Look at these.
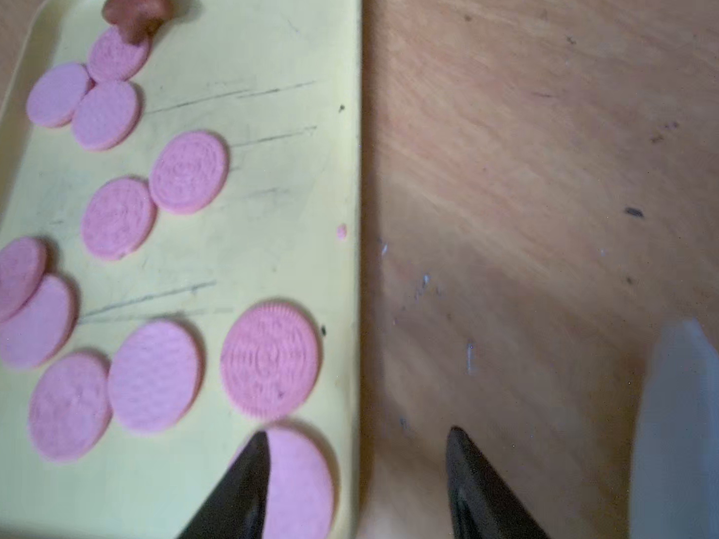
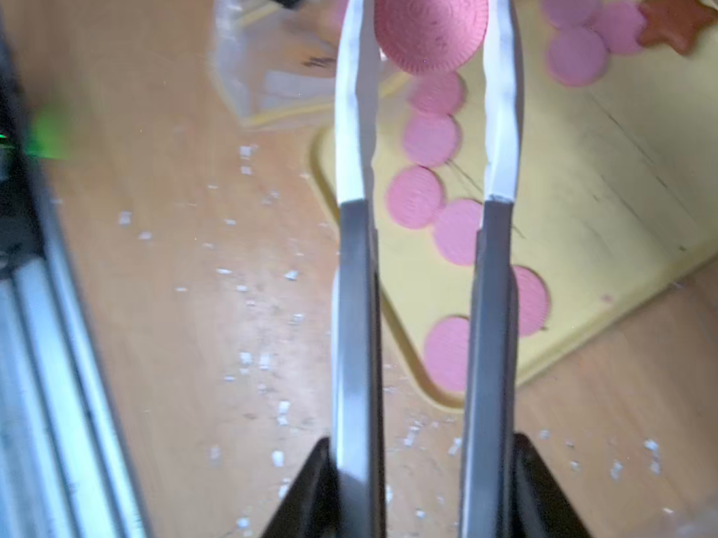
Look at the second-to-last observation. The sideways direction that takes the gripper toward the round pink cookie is left.
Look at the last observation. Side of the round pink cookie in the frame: right.
